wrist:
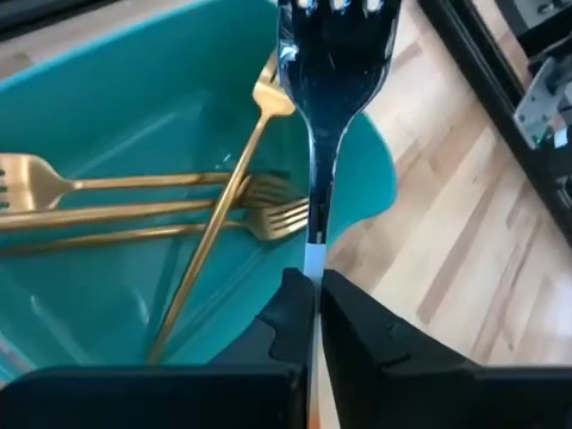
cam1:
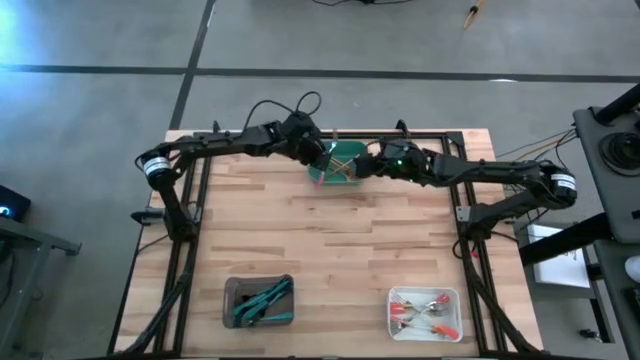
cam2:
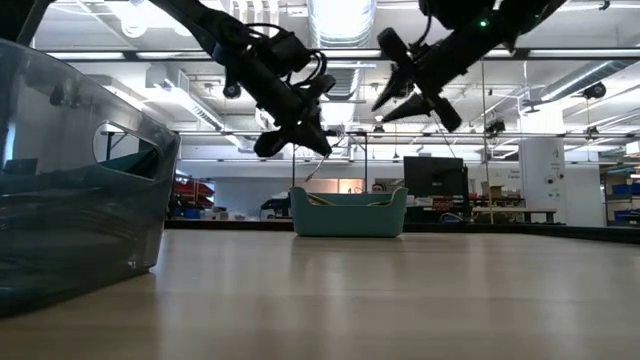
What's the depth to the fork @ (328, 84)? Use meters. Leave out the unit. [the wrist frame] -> 0.091
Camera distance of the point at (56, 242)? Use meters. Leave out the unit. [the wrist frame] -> 0.194
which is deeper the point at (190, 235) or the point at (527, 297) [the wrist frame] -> point at (527, 297)
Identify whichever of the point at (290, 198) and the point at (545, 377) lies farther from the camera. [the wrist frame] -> point at (290, 198)
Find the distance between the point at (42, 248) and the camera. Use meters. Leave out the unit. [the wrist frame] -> 0.190
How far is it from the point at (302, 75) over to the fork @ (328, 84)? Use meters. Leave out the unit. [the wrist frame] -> 0.006
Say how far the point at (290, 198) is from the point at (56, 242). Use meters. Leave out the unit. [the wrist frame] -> 0.144
